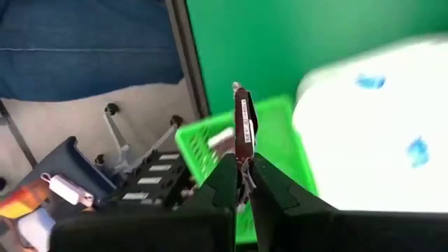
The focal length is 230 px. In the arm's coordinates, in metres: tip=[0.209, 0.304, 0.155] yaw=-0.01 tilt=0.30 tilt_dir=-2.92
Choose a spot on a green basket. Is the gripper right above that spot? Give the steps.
Green basket: at (278, 143)
Going straight down, the gripper lands at: (268, 103)
Error right in the image ≈ 0.010 m
Error up in the image ≈ -0.065 m
Image right, in the arm's axes = (cos(yaw), sin(yaw)) = (cos(-0.01), sin(-0.01)) = (1.000, -0.010)
Image up, in the arm's axes = (-sin(yaw), cos(yaw)) = (0.010, 1.000)
Move = error right * image right + error up * image up = 0.010 * (1.000, -0.010) + (-0.065) * (0.010, 1.000) = (0.009, -0.065) m
New position = tip + move = (0.209, 0.304) + (0.009, -0.065) = (0.218, 0.239) m
Length of the move = sqrt(0.009^2 + (-0.065)^2) = 0.066 m
Lined up (within 0.02 m)? 0.066 >= 0.02, so no
